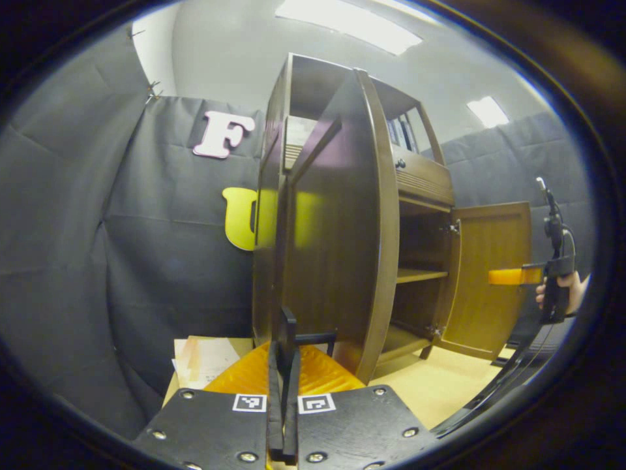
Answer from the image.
Q: Tell me how far into the scene pixel column 225, row 192 sits, measured from the camera.
a) 682.0 cm
b) 342.0 cm
c) 171.4 cm
d) 86.0 cm
A: d
Q: What's the straight distance from pixel column 427, row 308 over to pixel column 225, row 192?
a) 49.2 cm
b) 99.6 cm
A: b
Q: How much depth separates pixel column 407, row 187 from pixel column 122, row 241?
a) 13.2 cm
b) 8.7 cm
A: a
Q: Camera-to-pixel column 119, row 309 range?
a) 38.0 cm
b) 86.6 cm
c) 57.4 cm
A: c
